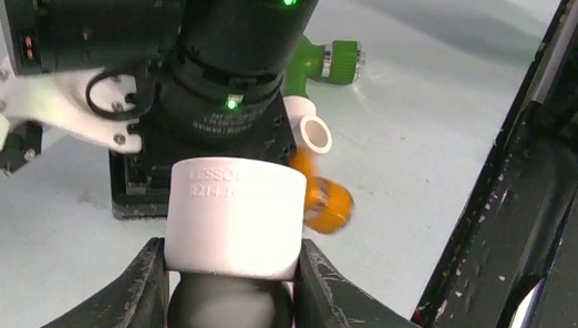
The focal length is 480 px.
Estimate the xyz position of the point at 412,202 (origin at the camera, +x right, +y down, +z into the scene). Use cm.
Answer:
(10.1, 3.2, 40.7)

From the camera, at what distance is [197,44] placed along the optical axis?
190 mm

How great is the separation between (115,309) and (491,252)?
361mm

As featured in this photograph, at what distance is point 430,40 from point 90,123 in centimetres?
38.4

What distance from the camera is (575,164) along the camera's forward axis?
43.8 centimetres

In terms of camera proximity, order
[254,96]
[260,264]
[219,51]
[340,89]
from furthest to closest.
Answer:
[340,89], [254,96], [219,51], [260,264]

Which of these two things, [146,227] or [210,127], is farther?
[146,227]

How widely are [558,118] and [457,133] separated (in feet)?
0.298

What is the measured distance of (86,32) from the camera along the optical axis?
0.478 feet

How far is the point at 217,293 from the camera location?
0.112m

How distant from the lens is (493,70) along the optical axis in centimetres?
49.2

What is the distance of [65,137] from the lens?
0.402m

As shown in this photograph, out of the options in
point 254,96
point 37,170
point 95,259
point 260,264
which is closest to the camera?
point 260,264

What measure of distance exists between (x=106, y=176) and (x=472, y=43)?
0.381 metres

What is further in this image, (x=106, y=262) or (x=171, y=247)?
(x=106, y=262)

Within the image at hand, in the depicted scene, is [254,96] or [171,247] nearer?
[171,247]

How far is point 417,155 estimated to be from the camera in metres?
0.431

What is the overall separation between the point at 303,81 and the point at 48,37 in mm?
304

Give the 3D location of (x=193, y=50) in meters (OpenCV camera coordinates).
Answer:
(-0.039, -0.046, 0.193)

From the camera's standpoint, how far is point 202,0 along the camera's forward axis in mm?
173

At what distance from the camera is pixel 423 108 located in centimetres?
45.9

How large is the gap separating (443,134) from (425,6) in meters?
0.164

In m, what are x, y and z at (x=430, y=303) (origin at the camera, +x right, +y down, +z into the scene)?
(0.105, 0.105, 0.364)
